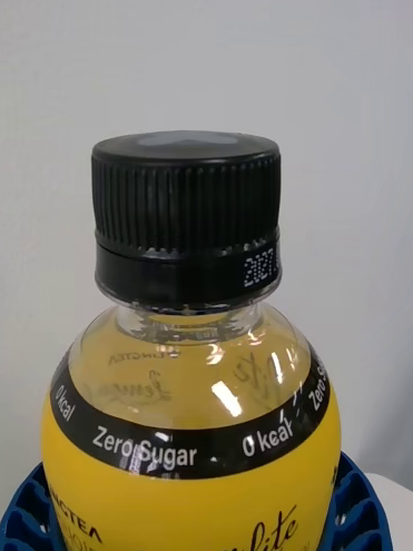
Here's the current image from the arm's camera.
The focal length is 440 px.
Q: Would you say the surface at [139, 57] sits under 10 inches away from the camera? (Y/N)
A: Y
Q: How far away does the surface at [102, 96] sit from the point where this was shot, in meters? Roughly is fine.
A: 0.20 meters
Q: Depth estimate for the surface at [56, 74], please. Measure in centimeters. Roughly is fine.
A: 18 centimeters
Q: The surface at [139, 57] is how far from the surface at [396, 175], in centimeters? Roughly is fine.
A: 30 centimeters
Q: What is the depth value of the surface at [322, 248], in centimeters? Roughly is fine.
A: 35 centimeters
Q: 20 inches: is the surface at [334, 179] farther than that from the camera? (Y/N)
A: N
